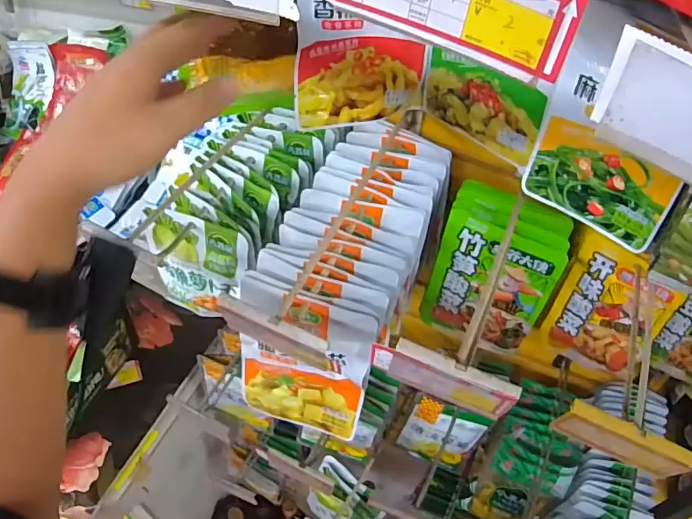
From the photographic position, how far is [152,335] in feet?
2.578

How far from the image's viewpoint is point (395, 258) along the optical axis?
0.453 m

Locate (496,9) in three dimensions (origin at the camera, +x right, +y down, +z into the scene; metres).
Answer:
(0.053, -0.084, 0.166)

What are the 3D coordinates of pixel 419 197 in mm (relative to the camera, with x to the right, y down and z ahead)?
(68, -57, 498)

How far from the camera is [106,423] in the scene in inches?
26.89

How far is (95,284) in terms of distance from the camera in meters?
0.318

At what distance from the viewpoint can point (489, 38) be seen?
17.5 centimetres

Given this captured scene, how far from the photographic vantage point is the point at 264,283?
0.423 meters

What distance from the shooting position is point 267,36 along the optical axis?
486 millimetres

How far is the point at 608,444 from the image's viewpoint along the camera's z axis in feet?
1.009

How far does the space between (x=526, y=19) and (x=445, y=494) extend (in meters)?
0.800

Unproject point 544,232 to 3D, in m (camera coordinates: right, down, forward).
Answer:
(0.184, -0.023, 0.479)

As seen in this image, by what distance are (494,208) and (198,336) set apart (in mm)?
504

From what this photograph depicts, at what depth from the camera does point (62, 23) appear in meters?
1.029

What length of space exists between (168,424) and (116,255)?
0.441m
